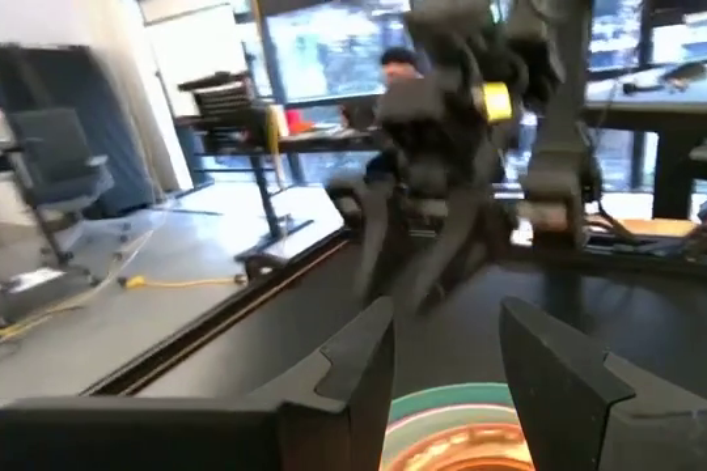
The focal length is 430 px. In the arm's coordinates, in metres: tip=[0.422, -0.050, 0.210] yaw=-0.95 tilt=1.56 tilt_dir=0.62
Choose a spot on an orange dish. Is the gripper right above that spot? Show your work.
Orange dish: pixel (456, 442)
Spot straight below the gripper: below the picture
Gap right in the picture ≈ 0.005 m
Gap up in the picture ≈ 0.123 m
Picture right, in the arm's axes = (cos(yaw), sin(yaw)) = (cos(-0.95), sin(-0.95)) = (0.582, -0.813)
Picture up, in the arm's axes = (-sin(yaw), cos(yaw)) = (0.813, 0.582)
Move = gap right × picture right + gap up × picture up = 0.005 × (0.582, -0.813) + 0.123 × (0.813, 0.582) = (0.103, 0.068) m
New position = tip + move = (0.422, -0.050) + (0.103, 0.068) = (0.525, 0.018) m
Length of the move = √(0.103² + 0.068²) = 0.123 m
Lined up (within 0.02 m)? 0.123 ≥ 0.02, so no
